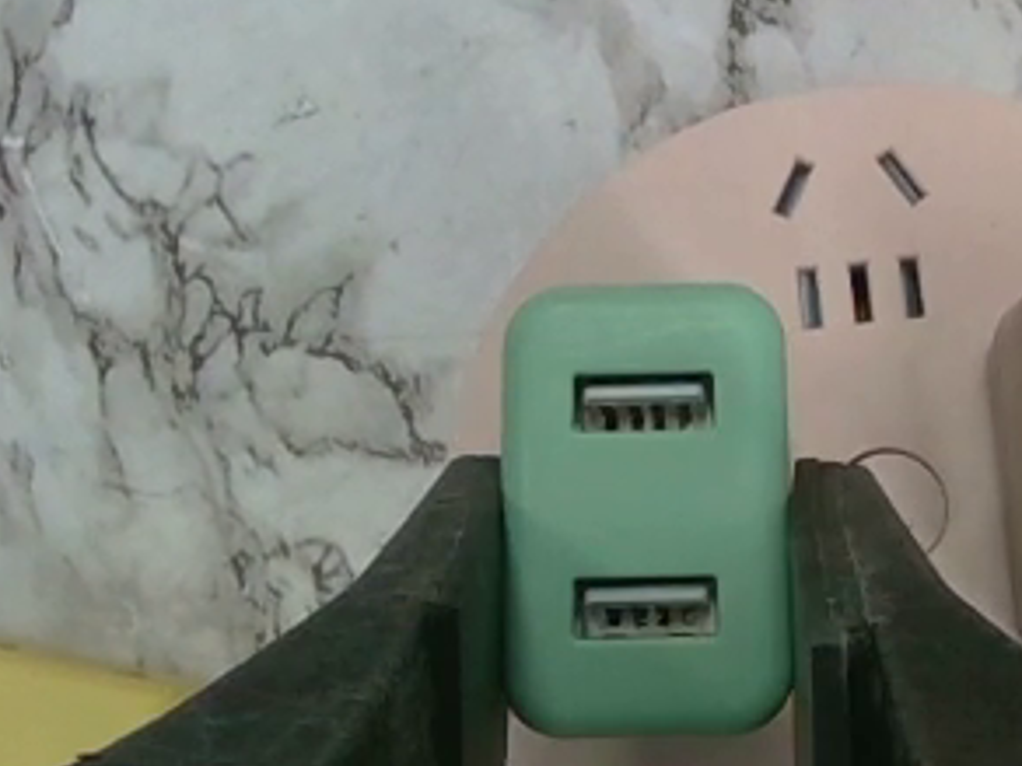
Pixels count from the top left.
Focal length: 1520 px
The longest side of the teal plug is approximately 1.5 inches.
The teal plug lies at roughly 5.3 inches from the camera.
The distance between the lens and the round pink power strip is 7.3 inches.
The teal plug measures 0.9 inches across.
